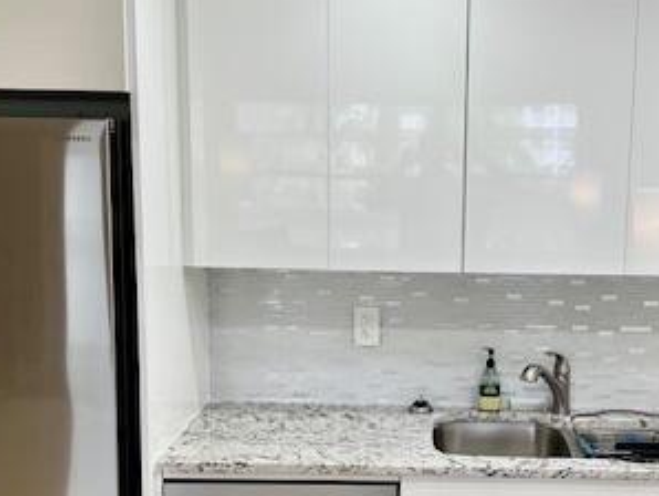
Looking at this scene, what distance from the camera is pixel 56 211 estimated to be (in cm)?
245

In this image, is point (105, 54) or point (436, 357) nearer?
point (105, 54)

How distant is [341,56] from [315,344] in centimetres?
96

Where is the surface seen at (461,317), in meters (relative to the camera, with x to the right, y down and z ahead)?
(0.44, 0.23, 3.09)

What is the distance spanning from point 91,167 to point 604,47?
144 cm

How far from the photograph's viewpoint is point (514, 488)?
248 centimetres

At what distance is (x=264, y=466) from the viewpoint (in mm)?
2545

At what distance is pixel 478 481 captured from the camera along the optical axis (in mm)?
2494

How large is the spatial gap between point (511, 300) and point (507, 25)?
885mm

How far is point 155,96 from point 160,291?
52 centimetres

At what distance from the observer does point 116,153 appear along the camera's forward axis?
2.51 metres

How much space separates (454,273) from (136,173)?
1010mm

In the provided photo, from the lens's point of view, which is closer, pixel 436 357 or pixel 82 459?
pixel 82 459

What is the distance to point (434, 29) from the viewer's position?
2.72m

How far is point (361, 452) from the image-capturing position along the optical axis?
8.58 feet

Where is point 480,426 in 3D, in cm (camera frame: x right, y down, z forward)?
(49, 58, 296)

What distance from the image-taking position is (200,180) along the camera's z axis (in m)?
2.81

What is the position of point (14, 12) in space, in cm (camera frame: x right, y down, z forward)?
(-77, -58, 250)

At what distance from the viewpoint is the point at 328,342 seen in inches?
124

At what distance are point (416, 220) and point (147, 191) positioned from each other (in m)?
0.76
